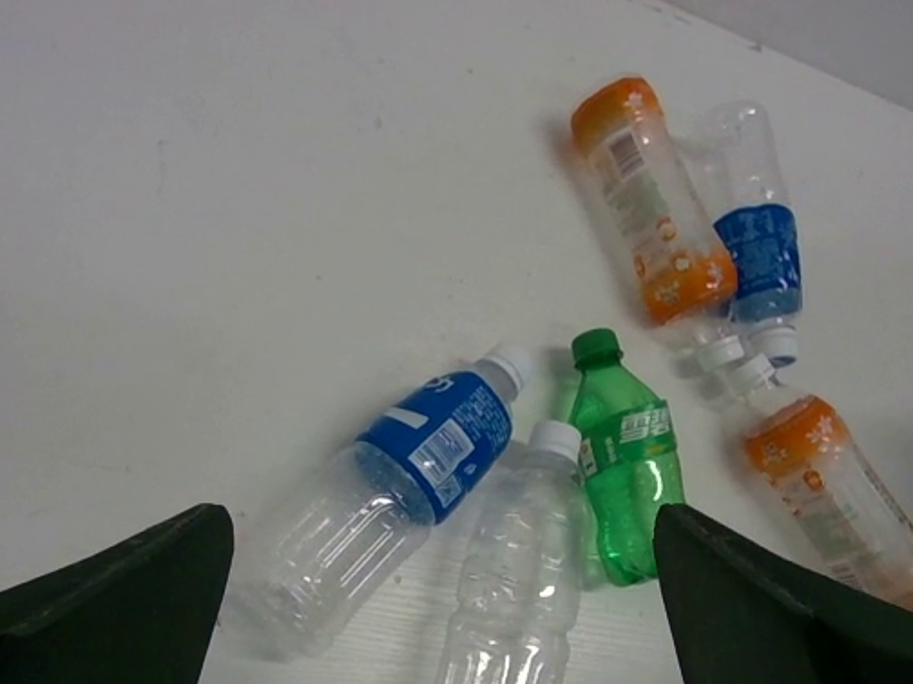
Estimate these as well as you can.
With x increasing toward the image's left edge, which of the blue-labelled bottle located at (x=308, y=565) or the orange bottle located at (x=796, y=440) has the smaller x?
1. the orange bottle
2. the blue-labelled bottle
1
If the blue-labelled bottle located at (x=308, y=565) got shoved away from the green bottle located at (x=631, y=465), would it move to the right from the camera's view?
1. no
2. yes
1
Imagine looking back at the camera from the far side of the scene. Would the orange bottle located at (x=796, y=440) be on your left or right compared to the green bottle located at (x=631, y=465)?
1. right
2. left
2
